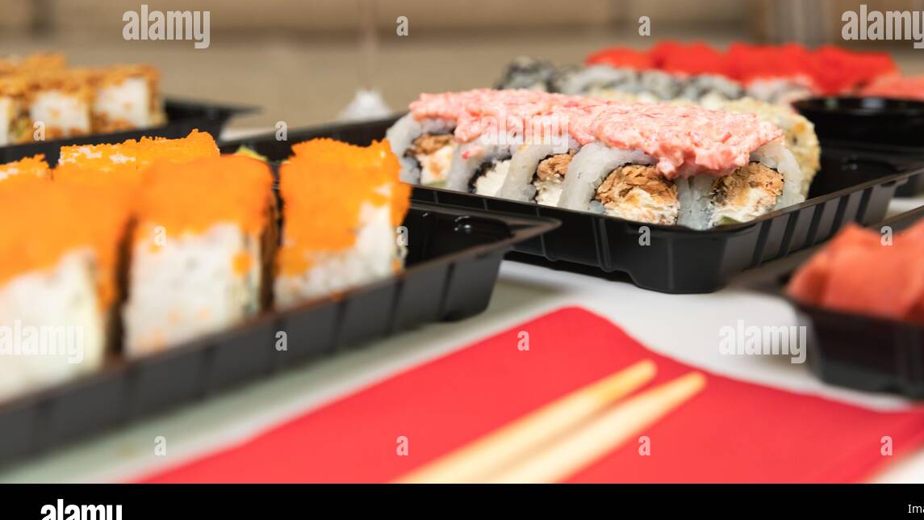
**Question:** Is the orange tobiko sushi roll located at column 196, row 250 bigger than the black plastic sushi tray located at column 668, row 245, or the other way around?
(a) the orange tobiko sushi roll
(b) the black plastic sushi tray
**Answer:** (b)

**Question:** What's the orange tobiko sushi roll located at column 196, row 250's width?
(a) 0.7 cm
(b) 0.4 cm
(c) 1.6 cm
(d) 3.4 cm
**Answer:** (d)

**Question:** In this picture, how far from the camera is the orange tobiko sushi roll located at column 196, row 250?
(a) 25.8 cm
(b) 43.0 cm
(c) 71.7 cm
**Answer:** (b)

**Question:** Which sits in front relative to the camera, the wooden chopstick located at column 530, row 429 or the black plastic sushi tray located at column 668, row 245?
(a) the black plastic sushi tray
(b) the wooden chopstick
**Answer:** (b)

